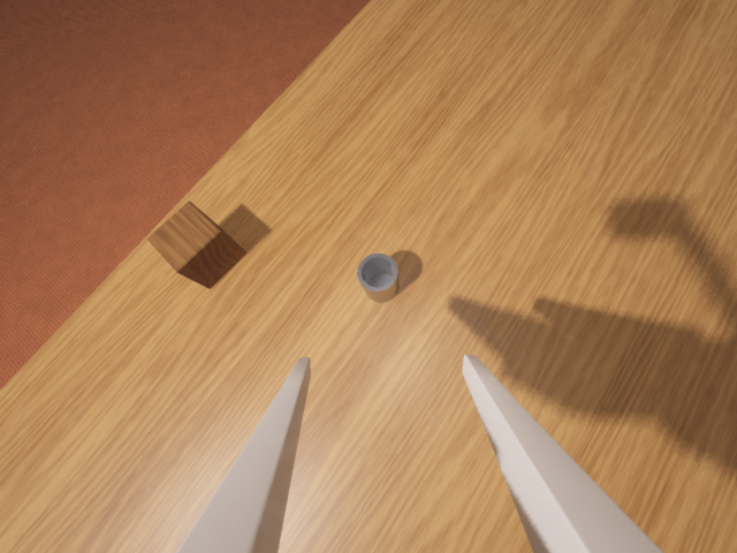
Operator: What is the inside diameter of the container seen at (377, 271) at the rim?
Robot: 0.9 inches
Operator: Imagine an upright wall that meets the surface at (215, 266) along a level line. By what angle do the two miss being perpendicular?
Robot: 90°
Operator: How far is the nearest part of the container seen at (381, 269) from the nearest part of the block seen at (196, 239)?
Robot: 4.5 inches
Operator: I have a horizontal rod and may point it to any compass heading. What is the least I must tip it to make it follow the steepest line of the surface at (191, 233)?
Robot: 0°
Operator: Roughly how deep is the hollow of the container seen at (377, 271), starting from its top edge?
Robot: 1.2 inches
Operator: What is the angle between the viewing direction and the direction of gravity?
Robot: 21°
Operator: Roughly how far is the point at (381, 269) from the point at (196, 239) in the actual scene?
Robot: 5.9 inches
